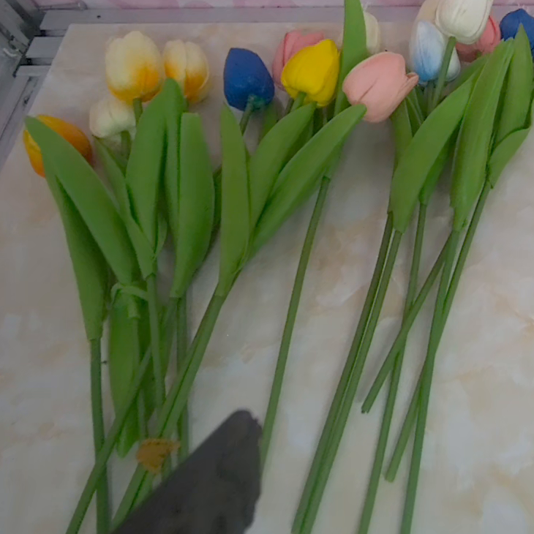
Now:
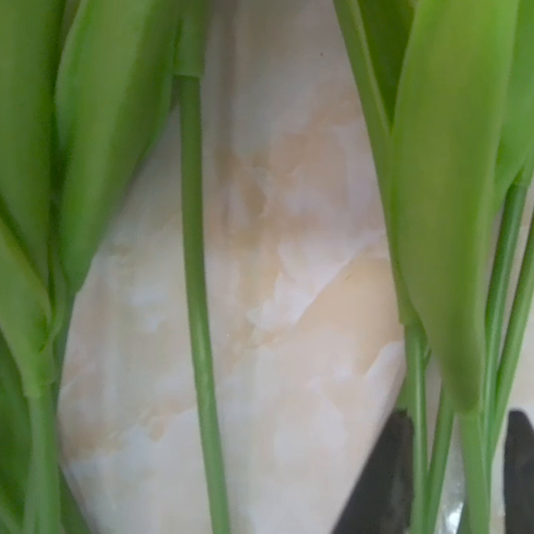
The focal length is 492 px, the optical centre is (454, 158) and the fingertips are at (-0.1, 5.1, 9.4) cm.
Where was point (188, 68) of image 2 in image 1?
[333, 177]
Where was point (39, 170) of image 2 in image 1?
[262, 201]
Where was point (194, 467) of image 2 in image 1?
[264, 377]
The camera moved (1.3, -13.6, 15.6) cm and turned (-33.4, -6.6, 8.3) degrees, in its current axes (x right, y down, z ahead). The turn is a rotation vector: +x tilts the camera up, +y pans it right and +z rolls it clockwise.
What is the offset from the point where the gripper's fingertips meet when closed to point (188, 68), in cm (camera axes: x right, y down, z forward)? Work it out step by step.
Same point in image 1: (333, 177)
Lens distortion: small
Without the rotation = (333, 177) rotated by (33.4, 6.6, -8.3) degrees = (361, -118)
Shift in y = -118 - 68 = -186 px
Pixels from centre = -118 - 158 = -276 px
Depth = (focal length * move down - pixels from centre * move ahead) / shift = (492 * (-13.6) - (-276) * 15.6) / (-186) = (-6691.2 - (-4305.6)) / (-186) = -2385.6 / (-186) = 12.8 cm
Right of the camera = (x - centre x) * depth / focal length = (188 - 454) * 12.8 / 492 = -6.9 cm
Down from the camera = (y - centre y) * depth / focal length = (68 - 158) * 12.8 / 492 = -2.3 cm
From the fingertips = (right, down, depth) - fingertips = (-6.9, -2.3, 12.8) - (-0.1, 5.1, 9.4) = (-6.8, -7.4, 3.4) cm
Between the fingers? no
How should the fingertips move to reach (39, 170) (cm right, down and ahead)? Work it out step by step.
Same point in image 1: (262, 201)
Lens distortion: small
Without the rotation = (262, 201) rotated by (33.4, 6.6, -8.3) degrees = (295, -75)
Shift in x = 295 - 39 = 256 px
Pixels from centre = 295 - 454 = -159 px
Depth = (focal length * move right - pixels from centre * move ahead) / shift = (492 * 1.3 - (-159) * 15.6) / 256 = (639.6 - (-2480.4)) / 256 = 3120 / 256 = 12.2 cm
Right of the camera = (x - centre x) * depth / focal length = (39 - 454) * 12.2 / 492 = -10.3 cm
Down from the camera = (y - centre y) * depth / focal length = (170 - 158) * 12.2 / 492 = 0.3 cm
From the fingertips = (right, down, depth) - fingertips = (-10.3, 0.3, 12.2) - (-0.1, 5.1, 9.4) = (-10.2, -4.8, 2.8) cm
Between the fingers? no
